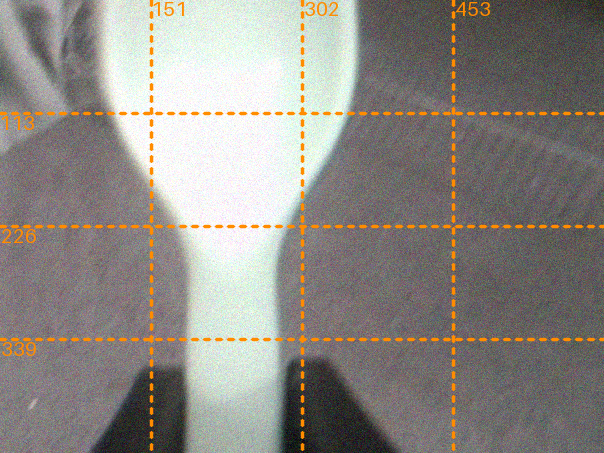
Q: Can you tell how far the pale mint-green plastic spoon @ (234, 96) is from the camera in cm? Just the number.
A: 14.9
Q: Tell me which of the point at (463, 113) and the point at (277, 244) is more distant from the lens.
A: point at (463, 113)
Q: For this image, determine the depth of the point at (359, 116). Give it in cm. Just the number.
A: 92.6
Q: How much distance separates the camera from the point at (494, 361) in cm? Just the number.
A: 65.8
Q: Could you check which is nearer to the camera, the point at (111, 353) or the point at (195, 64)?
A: point at (195, 64)
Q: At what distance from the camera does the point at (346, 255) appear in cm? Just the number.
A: 74.1
